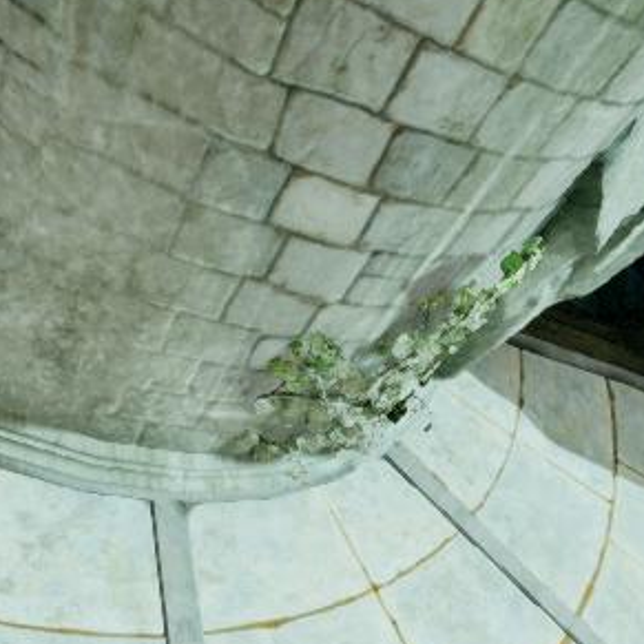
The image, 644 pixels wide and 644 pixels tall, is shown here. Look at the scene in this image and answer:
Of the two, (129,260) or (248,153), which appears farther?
(129,260)

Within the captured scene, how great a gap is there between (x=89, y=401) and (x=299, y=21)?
286cm

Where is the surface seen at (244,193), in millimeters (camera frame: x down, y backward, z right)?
(-561, -3661, -322)

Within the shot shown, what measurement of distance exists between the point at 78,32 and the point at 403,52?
1.26 m

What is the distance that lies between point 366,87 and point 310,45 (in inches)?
11.1

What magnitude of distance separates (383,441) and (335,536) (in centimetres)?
112

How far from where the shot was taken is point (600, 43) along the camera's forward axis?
3338 mm

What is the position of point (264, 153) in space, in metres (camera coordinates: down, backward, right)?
(-0.71, -3.50, -0.21)

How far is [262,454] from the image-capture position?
5.37 metres

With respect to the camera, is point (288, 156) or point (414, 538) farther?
point (414, 538)

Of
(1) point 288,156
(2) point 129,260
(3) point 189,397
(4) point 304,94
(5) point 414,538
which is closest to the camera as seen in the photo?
(4) point 304,94

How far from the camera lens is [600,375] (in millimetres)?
8739

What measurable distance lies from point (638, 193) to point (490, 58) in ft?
8.11

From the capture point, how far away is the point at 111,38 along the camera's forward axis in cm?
323

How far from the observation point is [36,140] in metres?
3.63

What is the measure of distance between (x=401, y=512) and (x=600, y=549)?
95.5 inches

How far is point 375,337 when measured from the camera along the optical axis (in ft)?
15.7

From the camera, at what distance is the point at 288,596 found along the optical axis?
16.9ft

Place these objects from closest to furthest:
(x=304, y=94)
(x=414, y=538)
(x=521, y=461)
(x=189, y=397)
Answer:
1. (x=304, y=94)
2. (x=189, y=397)
3. (x=414, y=538)
4. (x=521, y=461)

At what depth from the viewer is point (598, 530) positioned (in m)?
6.95

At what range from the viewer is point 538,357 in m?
8.40

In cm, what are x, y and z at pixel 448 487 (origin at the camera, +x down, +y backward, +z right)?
(158, -647, 121)

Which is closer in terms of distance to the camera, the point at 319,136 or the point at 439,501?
the point at 319,136
